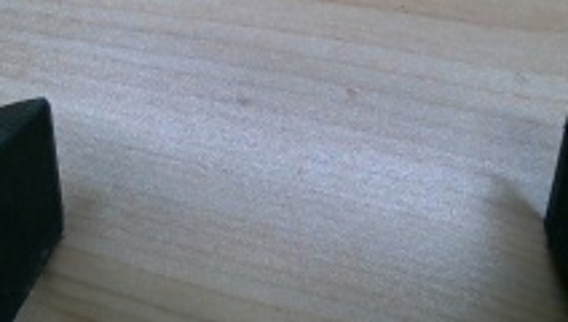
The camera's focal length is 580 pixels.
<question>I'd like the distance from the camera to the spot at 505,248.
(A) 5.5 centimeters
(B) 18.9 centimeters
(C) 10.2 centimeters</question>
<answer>C</answer>
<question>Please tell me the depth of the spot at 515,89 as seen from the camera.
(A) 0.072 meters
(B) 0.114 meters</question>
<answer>B</answer>
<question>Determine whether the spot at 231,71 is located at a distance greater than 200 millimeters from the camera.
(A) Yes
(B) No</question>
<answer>B</answer>
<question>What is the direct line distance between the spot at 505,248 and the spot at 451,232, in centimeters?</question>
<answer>0.9 centimeters.</answer>
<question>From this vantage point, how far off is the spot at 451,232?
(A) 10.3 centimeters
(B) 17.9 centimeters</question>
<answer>A</answer>
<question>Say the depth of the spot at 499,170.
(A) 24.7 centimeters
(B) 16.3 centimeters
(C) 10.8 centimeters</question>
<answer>C</answer>
